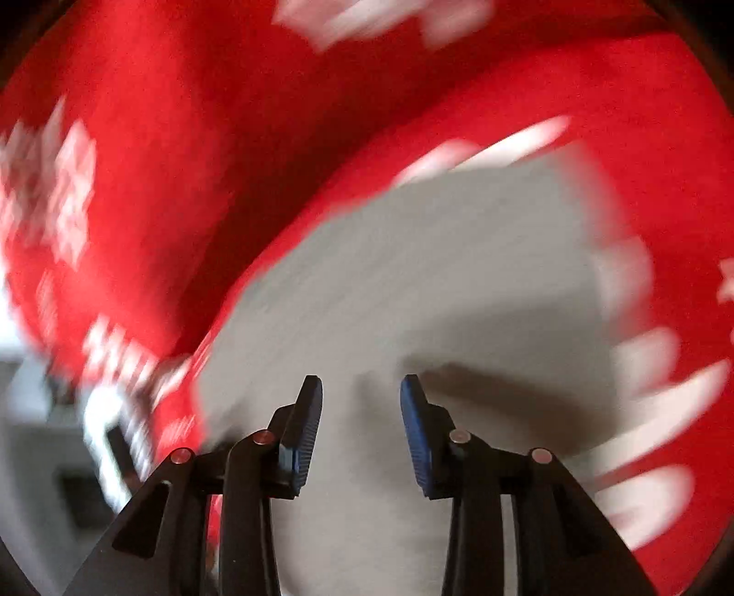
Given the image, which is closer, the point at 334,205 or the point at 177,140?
the point at 177,140

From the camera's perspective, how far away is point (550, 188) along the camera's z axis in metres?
0.117

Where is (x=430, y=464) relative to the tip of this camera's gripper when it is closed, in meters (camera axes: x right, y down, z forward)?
(0.018, 0.005, -0.062)

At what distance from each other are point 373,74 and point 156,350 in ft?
1.909

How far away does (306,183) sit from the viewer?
0.232 m

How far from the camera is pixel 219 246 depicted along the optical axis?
0.274 metres

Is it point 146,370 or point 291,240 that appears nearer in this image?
point 291,240

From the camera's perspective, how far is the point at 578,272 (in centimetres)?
10.8

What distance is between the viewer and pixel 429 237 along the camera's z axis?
0.162m

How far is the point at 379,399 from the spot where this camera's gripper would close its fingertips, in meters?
0.041

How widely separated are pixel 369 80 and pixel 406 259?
0.431 ft

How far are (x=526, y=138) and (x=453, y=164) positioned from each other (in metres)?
0.054

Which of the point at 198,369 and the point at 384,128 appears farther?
the point at 198,369

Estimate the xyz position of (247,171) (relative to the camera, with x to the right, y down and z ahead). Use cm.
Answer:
(-9.2, -11.4, 19.7)

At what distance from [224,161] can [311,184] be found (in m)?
0.083

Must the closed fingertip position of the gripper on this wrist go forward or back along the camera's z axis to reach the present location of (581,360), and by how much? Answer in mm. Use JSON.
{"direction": "back", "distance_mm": 30}

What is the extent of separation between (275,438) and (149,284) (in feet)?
1.078

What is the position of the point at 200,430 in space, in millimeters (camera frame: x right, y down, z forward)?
(-251, 185, 365)

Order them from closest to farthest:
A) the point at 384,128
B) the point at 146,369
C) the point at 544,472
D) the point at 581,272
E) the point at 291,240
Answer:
the point at 544,472, the point at 581,272, the point at 384,128, the point at 291,240, the point at 146,369

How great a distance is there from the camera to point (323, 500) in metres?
0.182

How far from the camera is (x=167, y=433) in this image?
57.8cm

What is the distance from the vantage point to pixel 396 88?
15.7cm

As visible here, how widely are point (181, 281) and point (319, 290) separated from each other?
209 mm

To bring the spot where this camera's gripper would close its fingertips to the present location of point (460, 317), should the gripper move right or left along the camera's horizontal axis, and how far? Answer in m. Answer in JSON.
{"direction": "right", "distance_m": 0.051}

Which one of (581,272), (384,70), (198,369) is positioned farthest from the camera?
(198,369)

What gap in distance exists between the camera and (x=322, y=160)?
0.212 m

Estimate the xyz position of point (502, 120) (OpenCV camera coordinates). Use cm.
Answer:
(9.6, -13.0, 14.2)
